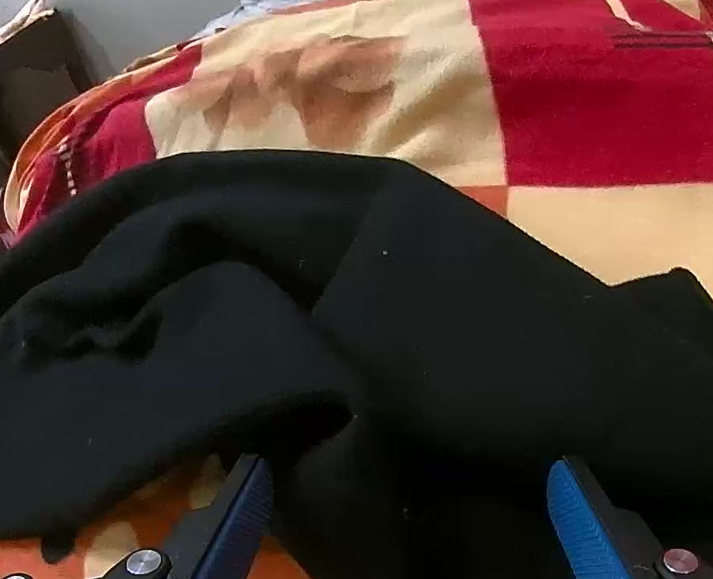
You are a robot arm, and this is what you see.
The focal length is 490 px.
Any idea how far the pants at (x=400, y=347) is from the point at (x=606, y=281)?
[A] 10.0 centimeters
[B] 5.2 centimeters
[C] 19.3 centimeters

A

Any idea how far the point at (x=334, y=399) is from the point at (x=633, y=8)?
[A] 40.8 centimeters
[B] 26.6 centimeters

A

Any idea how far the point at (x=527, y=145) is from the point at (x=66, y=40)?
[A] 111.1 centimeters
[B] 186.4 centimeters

B

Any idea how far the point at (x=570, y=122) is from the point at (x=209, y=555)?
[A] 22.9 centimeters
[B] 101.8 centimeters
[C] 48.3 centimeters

A

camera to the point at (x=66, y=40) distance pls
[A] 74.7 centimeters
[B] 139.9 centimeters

B

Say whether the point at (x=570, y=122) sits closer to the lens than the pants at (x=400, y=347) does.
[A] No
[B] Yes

A

